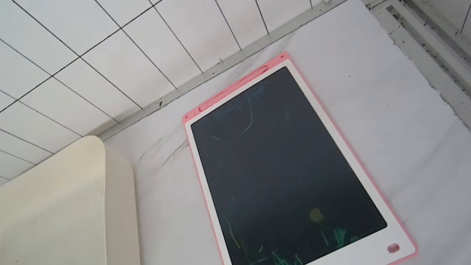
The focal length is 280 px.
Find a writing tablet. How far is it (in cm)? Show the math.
Position in the image: (308, 230)
Opposite edges: (208, 212), (352, 152)
Size in pixels = √((352 − 208)² + (212 − 152)²) = 156 px
Physical size ≈ 18.8 cm
Depth = focal length × physical size / size in pixels = 280 × 18.8 / 156 = 33.7 cm
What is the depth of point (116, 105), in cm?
51.8
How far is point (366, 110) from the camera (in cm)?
33.8
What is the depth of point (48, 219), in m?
0.49
